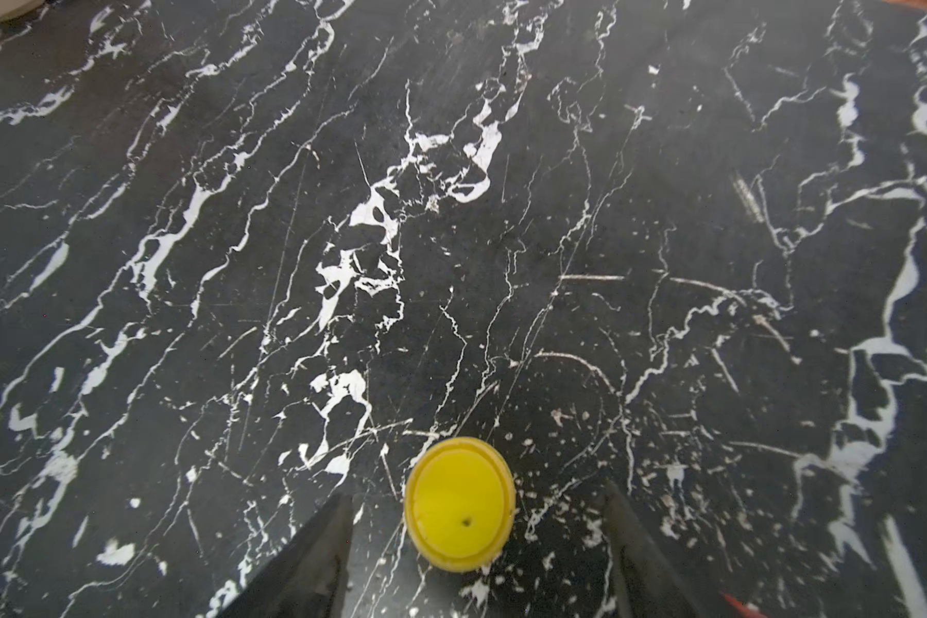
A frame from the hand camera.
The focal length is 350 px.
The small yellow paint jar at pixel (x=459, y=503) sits 0.4 inches from the gripper's fingertips.
